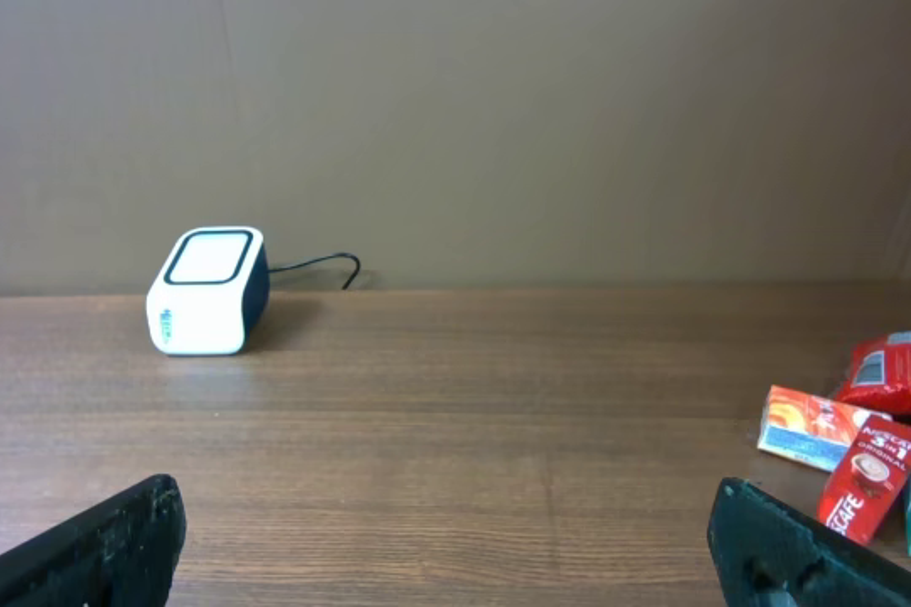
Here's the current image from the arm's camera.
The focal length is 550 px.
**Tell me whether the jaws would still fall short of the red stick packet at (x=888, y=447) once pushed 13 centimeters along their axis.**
Yes.

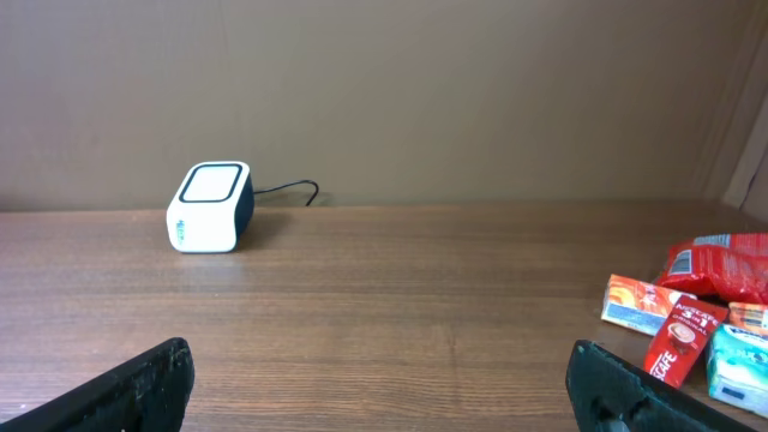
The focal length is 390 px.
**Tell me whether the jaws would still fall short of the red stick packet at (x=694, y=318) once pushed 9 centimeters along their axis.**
Yes.

